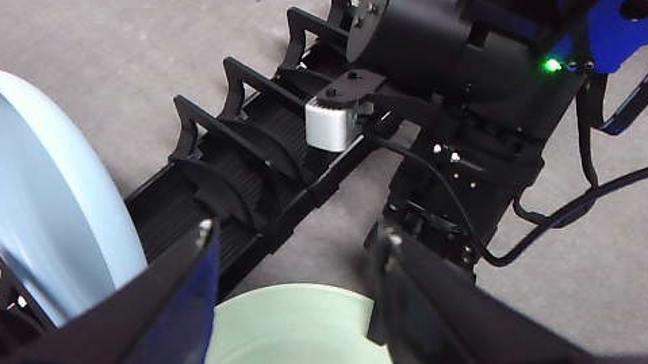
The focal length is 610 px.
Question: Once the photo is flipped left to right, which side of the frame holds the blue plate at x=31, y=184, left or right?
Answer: right

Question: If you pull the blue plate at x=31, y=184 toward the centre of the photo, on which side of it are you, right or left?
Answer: right

